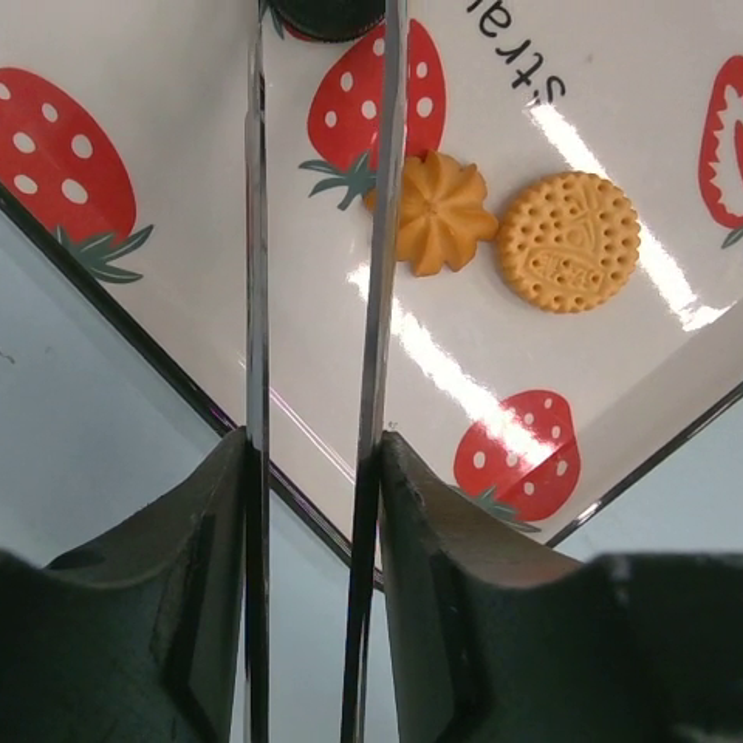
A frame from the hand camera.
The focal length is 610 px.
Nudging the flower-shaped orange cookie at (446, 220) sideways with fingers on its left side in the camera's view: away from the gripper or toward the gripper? away from the gripper
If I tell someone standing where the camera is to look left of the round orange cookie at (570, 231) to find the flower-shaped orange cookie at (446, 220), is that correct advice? yes
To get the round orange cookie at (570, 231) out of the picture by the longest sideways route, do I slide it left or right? left
